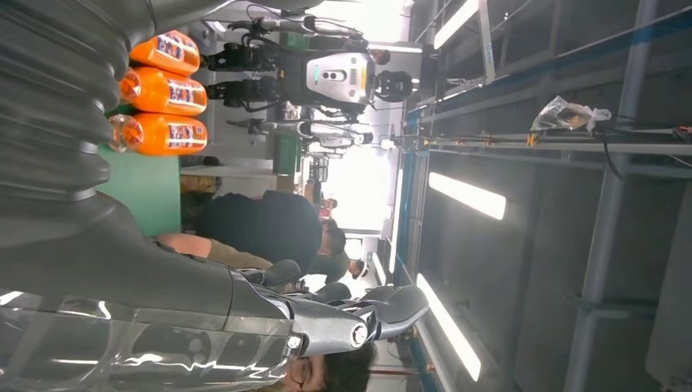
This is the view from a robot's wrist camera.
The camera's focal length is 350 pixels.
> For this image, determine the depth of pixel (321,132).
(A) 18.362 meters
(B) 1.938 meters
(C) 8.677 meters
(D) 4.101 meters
(B) 1.938 meters
